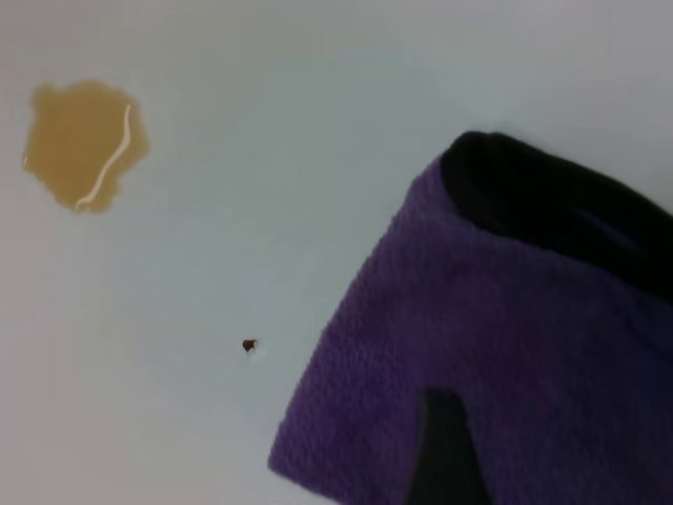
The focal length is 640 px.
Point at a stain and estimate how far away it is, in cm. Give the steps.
Pixel: (87, 137)
Endpoints: (78, 212), (96, 82)
Apparent size = √((96 - 78)² + (212 - 82)²) = 131 px
Real size ≈ 4.6 cm
Distance from the camera = focal length · real size / apparent size = 640 · 4.6 / 131 = 22.5 cm
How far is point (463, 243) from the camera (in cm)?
18.2
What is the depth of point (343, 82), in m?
0.206
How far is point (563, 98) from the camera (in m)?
0.193
